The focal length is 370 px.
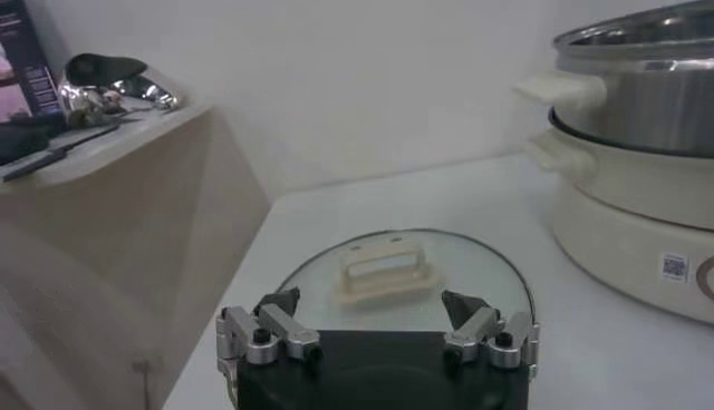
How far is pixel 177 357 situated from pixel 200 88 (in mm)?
727

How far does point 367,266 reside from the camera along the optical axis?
39.0 centimetres

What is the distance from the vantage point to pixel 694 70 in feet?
0.758

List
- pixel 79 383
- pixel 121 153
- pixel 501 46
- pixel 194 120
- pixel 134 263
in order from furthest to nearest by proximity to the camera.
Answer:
pixel 79 383
pixel 134 263
pixel 194 120
pixel 501 46
pixel 121 153

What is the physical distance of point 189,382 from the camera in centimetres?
36.6

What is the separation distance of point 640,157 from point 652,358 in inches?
6.23

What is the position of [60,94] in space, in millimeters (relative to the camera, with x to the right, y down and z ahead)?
(-512, -193, 623)

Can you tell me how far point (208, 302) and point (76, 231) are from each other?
1.096 ft

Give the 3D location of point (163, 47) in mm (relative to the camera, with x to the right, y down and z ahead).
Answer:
(-346, -282, 644)

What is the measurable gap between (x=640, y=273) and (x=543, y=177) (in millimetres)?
281

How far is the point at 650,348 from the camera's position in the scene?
0.966ft

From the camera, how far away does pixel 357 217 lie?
0.589 m

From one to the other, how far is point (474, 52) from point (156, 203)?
0.695 metres

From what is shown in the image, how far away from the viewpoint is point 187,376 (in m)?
0.374

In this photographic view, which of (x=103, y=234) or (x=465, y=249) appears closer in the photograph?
(x=465, y=249)

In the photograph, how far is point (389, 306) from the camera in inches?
15.62

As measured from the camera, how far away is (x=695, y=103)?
237mm

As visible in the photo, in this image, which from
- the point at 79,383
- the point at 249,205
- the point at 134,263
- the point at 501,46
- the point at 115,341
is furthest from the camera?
the point at 79,383

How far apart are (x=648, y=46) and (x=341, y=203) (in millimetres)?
471

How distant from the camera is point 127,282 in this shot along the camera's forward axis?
883 millimetres

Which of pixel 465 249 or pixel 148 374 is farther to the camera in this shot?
pixel 148 374

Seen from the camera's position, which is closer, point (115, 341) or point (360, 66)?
point (360, 66)

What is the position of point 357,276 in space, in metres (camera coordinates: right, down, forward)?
(-0.001, 0.074, 0.387)
